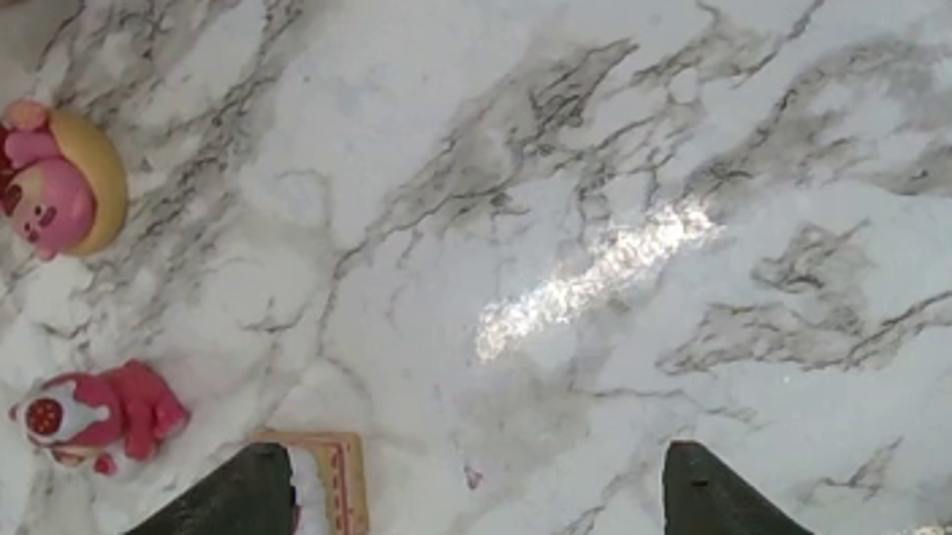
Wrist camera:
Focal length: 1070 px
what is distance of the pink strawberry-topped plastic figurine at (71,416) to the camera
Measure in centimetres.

approximately 38 cm

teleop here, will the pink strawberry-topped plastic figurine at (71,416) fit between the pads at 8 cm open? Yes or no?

yes

